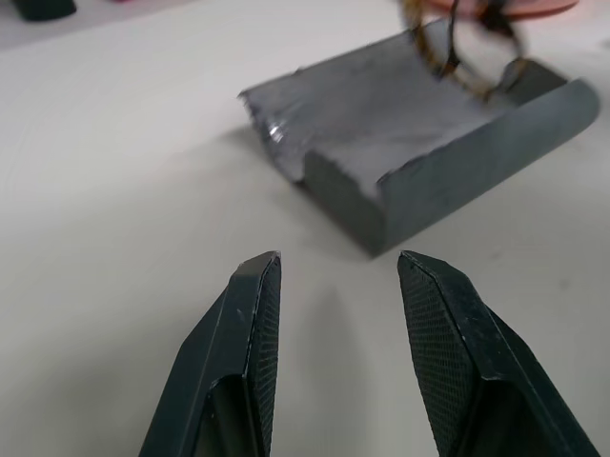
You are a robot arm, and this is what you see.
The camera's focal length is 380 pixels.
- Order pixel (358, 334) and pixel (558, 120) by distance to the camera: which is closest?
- Pixel (358, 334).
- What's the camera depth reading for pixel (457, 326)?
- 2.7 inches.
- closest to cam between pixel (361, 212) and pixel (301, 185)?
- Pixel (361, 212).
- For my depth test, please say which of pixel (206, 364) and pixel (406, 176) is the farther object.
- Pixel (406, 176).
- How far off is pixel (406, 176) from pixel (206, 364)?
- 3.9 inches.
